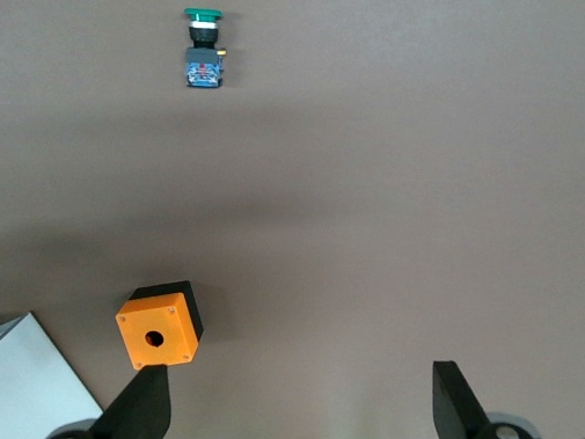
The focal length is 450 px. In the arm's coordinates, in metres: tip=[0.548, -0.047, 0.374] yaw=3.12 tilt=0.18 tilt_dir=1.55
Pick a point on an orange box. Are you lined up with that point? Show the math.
Orange box: at (159, 322)
Where the gripper would land: (317, 160)
Error right in the image ≈ -0.184 m
Error up in the image ≈ -0.175 m
Image right, in the arm's axes = (cos(yaw), sin(yaw)) = (cos(3.12), sin(3.12)) = (-1.000, 0.022)
Image up, in the arm's axes = (-sin(yaw), cos(yaw)) = (-0.022, -1.000)
Move = error right * image right + error up * image up = -0.184 * (-1.000, 0.022) + (-0.175) * (-0.022, -1.000) = (0.188, 0.171) m
Target = tip + move = (0.548, -0.047) + (0.188, 0.171) = (0.736, 0.124) m
Length of the move = sqrt(0.188^2 + 0.171^2) = 0.254 m
Lined up (within 0.02 m)? 0.254 >= 0.02, so no
